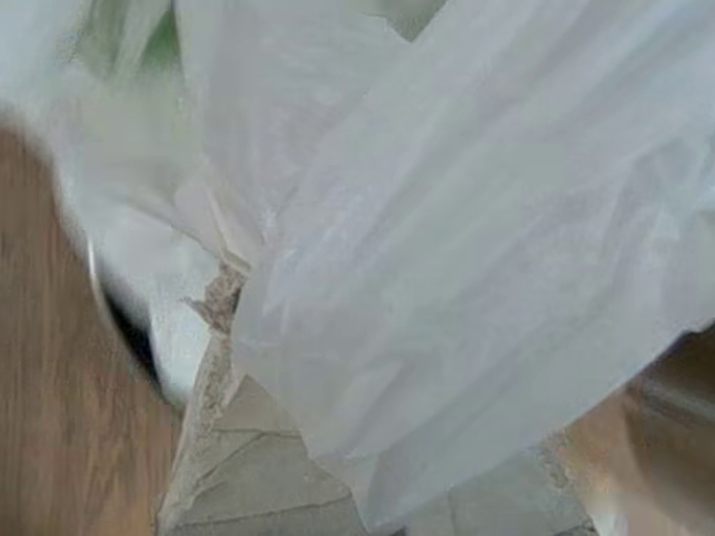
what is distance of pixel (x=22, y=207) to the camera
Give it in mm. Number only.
680
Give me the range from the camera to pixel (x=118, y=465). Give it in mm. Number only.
685
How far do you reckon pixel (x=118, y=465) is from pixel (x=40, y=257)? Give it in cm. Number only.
17.6
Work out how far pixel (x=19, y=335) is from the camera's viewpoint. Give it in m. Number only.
0.681
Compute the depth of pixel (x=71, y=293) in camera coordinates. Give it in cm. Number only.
67.9
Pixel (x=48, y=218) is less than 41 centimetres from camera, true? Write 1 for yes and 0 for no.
0
